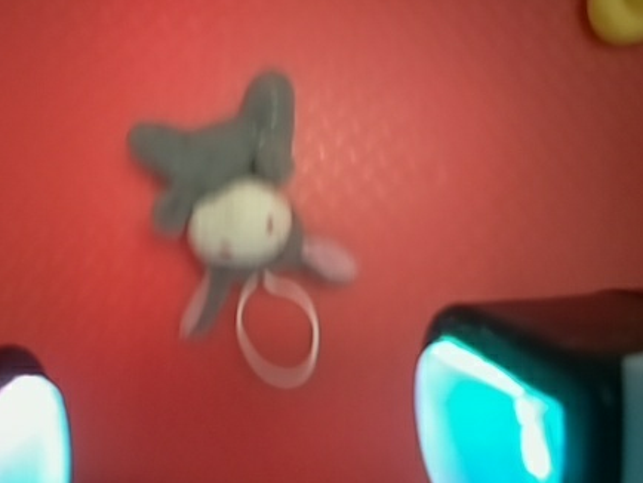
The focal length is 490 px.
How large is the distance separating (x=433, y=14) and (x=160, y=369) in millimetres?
171

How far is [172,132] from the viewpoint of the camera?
15.7 centimetres

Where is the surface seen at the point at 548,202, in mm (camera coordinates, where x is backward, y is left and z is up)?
(-201, -89, 15)

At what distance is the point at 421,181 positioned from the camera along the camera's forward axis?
192 mm

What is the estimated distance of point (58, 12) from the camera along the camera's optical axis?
16.5 cm

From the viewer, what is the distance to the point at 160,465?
7.03 inches

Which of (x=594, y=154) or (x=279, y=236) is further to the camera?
(x=594, y=154)

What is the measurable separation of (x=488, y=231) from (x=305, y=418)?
99 mm

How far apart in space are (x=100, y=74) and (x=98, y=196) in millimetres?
46

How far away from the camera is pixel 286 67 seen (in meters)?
0.181

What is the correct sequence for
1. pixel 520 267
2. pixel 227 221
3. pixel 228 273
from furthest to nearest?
pixel 520 267, pixel 228 273, pixel 227 221

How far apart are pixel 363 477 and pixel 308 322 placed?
0.208ft

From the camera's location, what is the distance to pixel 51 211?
0.168 m

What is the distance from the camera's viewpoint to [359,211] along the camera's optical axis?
0.188 meters

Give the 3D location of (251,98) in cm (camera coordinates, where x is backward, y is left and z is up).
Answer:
(-15.8, 2.3, 4.7)

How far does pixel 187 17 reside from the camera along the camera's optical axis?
174 millimetres

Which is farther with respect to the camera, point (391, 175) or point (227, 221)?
point (391, 175)

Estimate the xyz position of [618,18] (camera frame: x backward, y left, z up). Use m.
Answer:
(-0.190, -0.116, 0.085)

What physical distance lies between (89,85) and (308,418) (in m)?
0.150

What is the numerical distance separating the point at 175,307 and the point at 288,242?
53 millimetres

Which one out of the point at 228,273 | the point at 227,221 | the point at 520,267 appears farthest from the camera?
the point at 520,267

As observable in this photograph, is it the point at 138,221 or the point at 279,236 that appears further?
the point at 138,221

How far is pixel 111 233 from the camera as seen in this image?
0.566 ft
